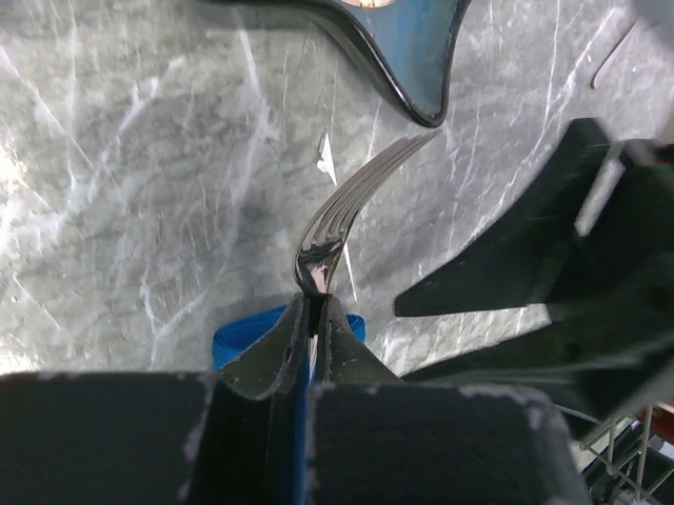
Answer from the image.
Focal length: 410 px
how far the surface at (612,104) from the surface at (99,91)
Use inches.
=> 15.9
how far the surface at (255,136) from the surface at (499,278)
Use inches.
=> 5.3
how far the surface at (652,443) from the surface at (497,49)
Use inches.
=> 21.5
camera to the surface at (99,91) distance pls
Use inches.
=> 6.4
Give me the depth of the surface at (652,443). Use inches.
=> 20.7
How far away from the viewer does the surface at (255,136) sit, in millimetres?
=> 200
